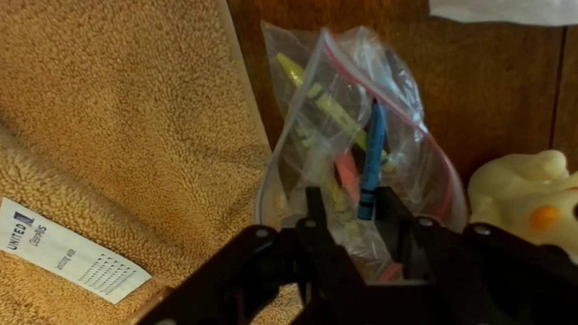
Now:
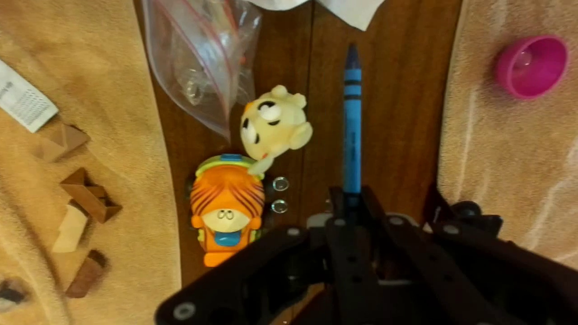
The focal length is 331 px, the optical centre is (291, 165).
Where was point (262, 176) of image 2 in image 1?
hidden
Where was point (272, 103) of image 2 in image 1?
out of view
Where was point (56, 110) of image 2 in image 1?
[147, 276]
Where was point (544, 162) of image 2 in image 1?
out of view
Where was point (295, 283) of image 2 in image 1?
on the gripper
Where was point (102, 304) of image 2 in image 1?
out of view
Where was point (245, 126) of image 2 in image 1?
hidden
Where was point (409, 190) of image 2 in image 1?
out of view
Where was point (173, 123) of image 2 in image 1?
hidden
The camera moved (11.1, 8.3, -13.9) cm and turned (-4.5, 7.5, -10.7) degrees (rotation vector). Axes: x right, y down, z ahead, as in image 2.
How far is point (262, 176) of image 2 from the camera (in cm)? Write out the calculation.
In image 1: hidden, so can't triangulate
Depth ≈ 38.8 cm
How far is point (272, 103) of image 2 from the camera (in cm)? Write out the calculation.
In image 1: out of view, so can't triangulate
Depth ≈ 27.8 cm
